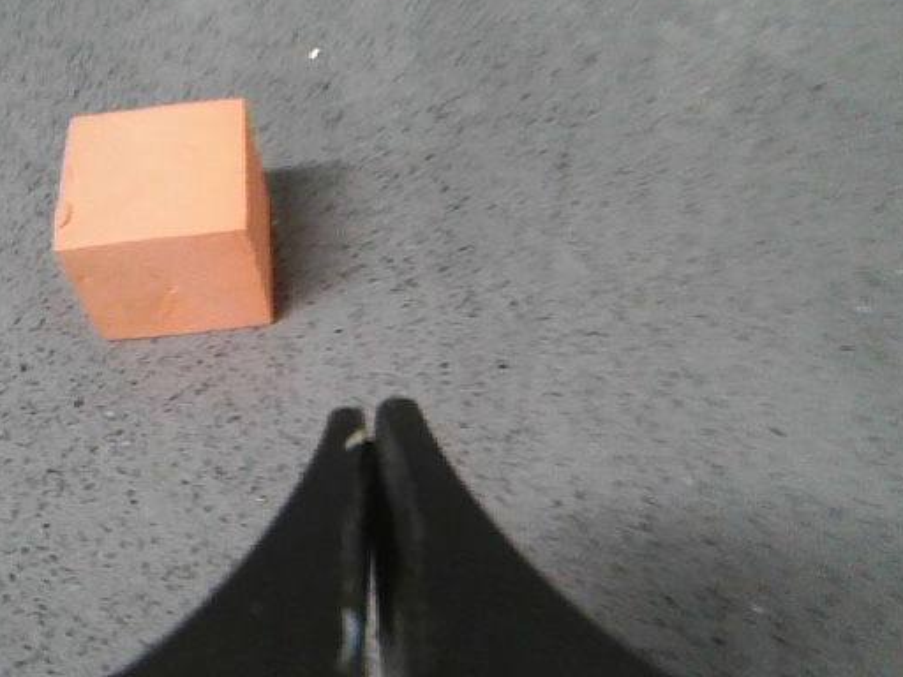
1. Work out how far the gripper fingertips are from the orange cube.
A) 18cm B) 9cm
A
